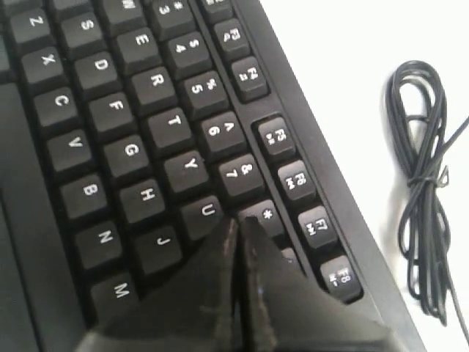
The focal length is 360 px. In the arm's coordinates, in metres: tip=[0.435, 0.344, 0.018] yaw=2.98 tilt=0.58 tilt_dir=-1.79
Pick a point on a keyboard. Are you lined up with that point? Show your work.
Keyboard: at (133, 132)
Where the gripper would land: (236, 261)
Offset right in the image ≈ -0.041 m
Offset up in the image ≈ 0.048 m
Image right, in the arm's axes = (cos(yaw), sin(yaw)) = (cos(2.98), sin(2.98)) = (-0.987, 0.161)
Image up, in the arm's axes = (-sin(yaw), cos(yaw)) = (-0.161, -0.987)
Move = offset right × image right + offset up × image up = -0.041 × (-0.987, 0.161) + 0.048 × (-0.161, -0.987) = (0.033, -0.054) m
Goal = tip + move = (0.435, 0.344) + (0.033, -0.054) = (0.468, 0.290) m
Length of the move = √(0.033² + (-0.054)²) = 0.063 m
Lined up (within 0.02 m)? 0.063 ≥ 0.02, so no
